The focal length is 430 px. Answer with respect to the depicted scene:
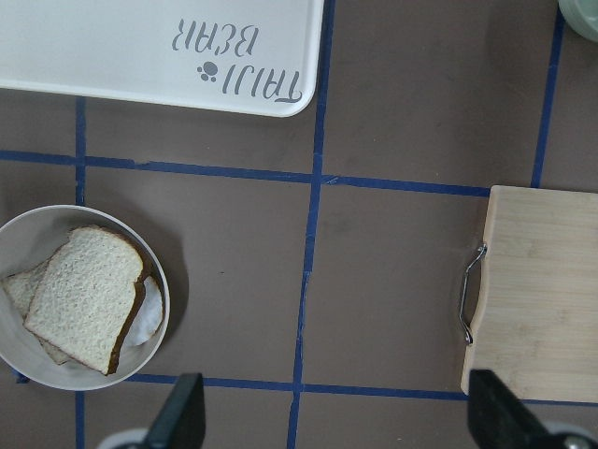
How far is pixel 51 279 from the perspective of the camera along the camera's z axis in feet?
1.439

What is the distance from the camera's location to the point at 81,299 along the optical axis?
435 mm

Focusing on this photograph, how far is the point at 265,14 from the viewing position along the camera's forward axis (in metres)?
0.432

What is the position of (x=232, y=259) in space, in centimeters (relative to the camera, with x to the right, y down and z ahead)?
(-7.5, 3.8, 47.3)

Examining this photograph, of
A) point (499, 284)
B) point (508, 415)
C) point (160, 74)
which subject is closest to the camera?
point (508, 415)

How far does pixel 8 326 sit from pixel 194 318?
19.8 centimetres

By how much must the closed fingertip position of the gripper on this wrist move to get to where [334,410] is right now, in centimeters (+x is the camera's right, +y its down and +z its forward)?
(2.8, 15.8, 34.5)

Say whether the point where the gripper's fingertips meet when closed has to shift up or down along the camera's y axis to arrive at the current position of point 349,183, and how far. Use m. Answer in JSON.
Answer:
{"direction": "up", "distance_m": 0.101}

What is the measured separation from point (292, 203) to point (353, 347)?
17.8cm

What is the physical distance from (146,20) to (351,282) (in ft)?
1.123

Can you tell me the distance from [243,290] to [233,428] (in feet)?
0.550

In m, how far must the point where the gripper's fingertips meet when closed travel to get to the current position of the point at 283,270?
0.318

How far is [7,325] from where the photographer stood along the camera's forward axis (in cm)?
46.5

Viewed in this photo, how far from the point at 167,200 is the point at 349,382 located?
11.35 inches

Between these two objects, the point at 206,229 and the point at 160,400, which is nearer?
the point at 206,229

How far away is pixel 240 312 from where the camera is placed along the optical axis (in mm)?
482

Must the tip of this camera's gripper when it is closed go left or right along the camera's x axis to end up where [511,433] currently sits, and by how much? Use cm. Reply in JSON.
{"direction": "right", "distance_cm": 4.4}

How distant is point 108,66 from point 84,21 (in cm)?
4.9

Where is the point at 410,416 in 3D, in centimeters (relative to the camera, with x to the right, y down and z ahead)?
(12.9, 22.5, 50.9)

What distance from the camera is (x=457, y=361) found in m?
0.499

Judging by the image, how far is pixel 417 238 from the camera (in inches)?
18.70

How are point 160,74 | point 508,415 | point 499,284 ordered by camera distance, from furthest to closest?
point 499,284 → point 160,74 → point 508,415

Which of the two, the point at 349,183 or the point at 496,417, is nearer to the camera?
the point at 496,417

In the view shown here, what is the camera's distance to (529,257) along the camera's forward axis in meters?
0.466

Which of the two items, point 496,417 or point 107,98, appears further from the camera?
point 107,98

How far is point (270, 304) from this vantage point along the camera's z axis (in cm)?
48.2

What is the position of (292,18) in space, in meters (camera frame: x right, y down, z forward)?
(-0.008, -0.206, 0.433)
